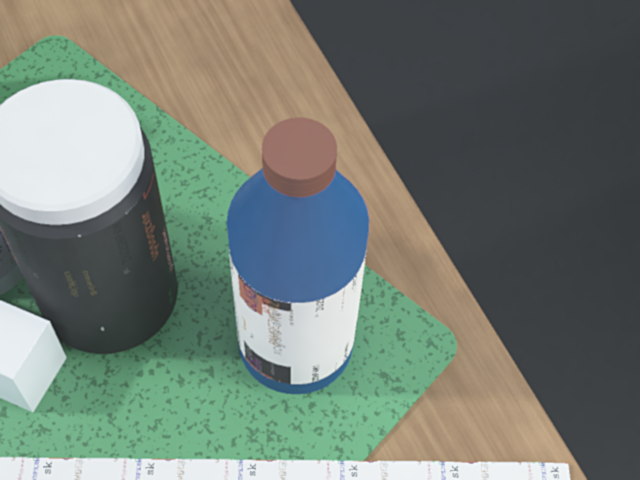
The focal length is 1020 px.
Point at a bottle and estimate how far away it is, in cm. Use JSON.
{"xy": [297, 260], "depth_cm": 43.0}
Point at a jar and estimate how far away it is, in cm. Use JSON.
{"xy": [85, 215], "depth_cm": 43.6}
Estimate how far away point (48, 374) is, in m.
0.539
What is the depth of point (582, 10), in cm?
150.7
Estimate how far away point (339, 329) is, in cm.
49.5
